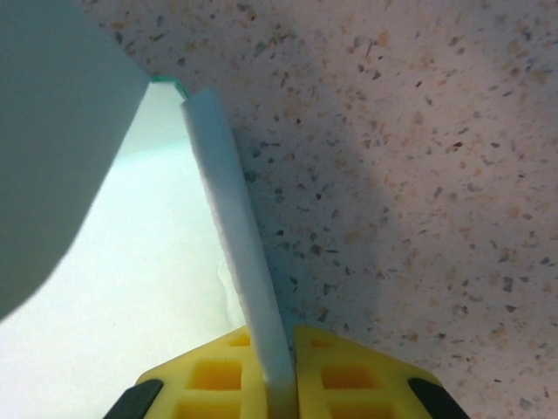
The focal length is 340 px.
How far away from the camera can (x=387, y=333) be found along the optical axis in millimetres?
105

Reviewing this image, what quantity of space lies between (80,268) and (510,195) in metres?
0.131

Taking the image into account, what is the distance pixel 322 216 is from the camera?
10.1 cm

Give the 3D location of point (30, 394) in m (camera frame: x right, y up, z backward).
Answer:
(-0.083, -0.060, -0.112)

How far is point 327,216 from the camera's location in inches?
3.98

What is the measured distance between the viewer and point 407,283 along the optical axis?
103mm

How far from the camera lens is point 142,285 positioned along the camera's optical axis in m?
0.105

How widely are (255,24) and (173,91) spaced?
0.030 m

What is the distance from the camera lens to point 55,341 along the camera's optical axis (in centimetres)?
10.8

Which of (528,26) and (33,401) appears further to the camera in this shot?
(33,401)

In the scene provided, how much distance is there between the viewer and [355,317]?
10.5 centimetres

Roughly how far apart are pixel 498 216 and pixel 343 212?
1.80 inches

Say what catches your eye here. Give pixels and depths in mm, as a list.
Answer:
- paper box [165, 262]: 103 mm

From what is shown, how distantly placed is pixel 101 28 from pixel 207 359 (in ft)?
0.307

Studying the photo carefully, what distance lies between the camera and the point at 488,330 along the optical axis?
0.342 feet

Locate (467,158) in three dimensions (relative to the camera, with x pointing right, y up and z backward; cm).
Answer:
(5.4, 1.6, -9.8)
